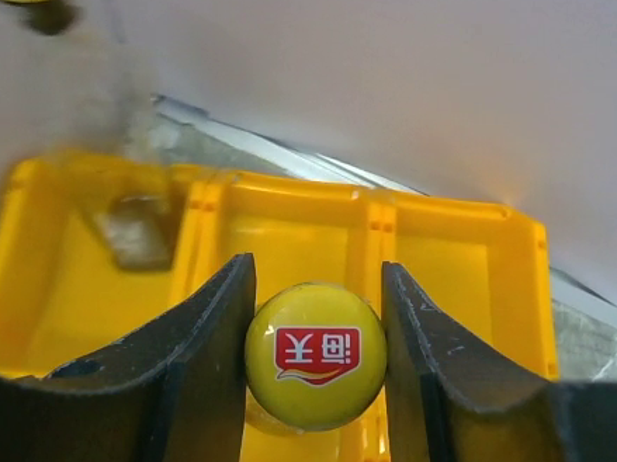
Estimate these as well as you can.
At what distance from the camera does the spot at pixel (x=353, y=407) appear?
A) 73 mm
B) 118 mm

B

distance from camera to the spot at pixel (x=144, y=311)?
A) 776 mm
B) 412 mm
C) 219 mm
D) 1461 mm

B

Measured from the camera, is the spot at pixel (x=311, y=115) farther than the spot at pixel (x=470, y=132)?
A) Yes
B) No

A

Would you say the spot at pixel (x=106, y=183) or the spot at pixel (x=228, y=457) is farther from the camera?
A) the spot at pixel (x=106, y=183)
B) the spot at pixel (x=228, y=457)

A

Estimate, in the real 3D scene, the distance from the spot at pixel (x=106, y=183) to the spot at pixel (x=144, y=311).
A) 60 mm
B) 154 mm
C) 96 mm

C

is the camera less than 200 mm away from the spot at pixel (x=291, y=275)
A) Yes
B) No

B

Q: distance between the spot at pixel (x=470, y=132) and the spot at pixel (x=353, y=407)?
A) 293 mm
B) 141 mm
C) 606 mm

A

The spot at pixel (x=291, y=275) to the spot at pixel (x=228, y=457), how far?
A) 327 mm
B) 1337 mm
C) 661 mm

A

